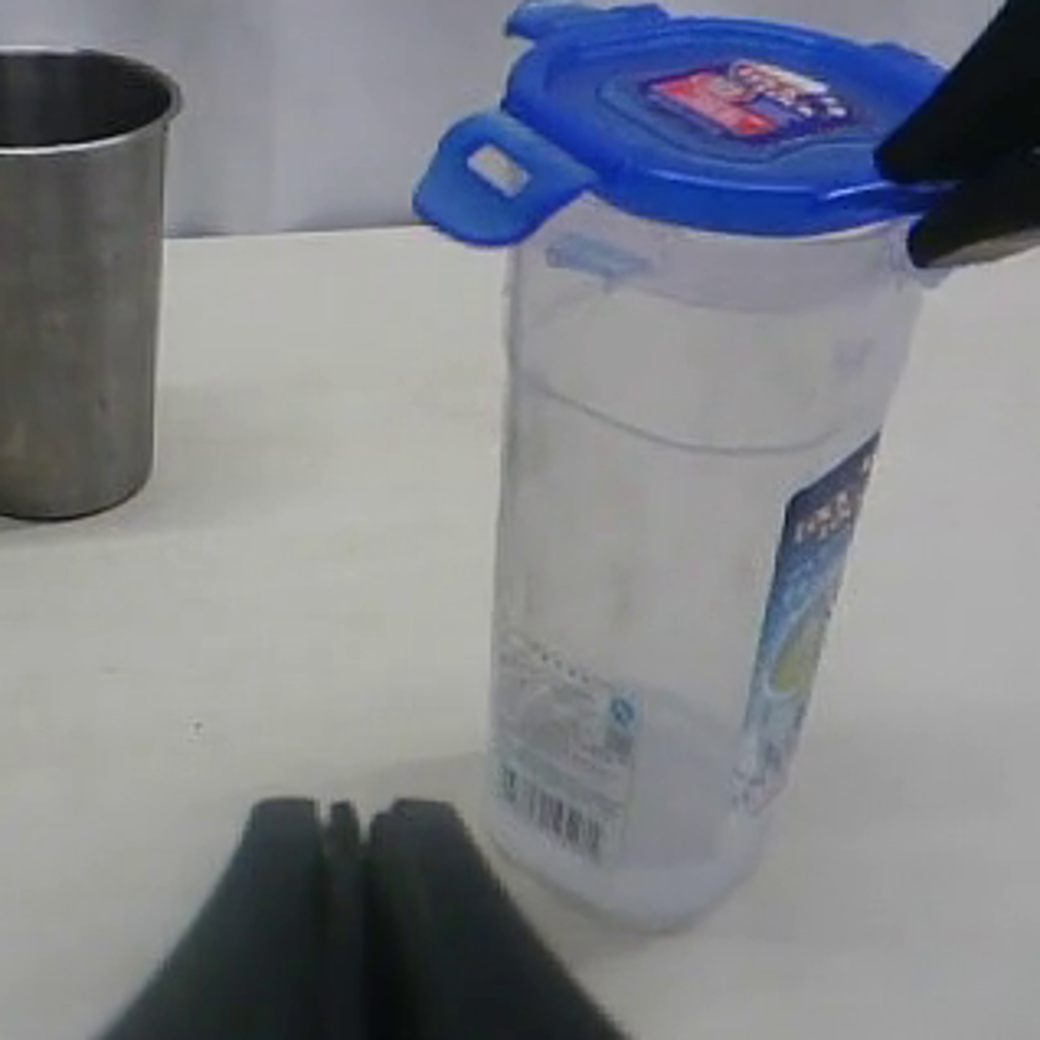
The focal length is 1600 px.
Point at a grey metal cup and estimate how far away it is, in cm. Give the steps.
Location: (27, 279)
Edges: (16, 50), (16, 518)
Size in the image = 518 − 50 = 468 px
Real size ≈ 14.2 cm
Distance from the camera = focal length × real size ÷ size in the image = 1600 × 14.2 ÷ 468 = 48.5 cm
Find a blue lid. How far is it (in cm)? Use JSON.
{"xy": [701, 116], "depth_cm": 27.5}
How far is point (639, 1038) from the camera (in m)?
0.344
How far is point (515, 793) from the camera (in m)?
0.380
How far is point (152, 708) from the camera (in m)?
0.432
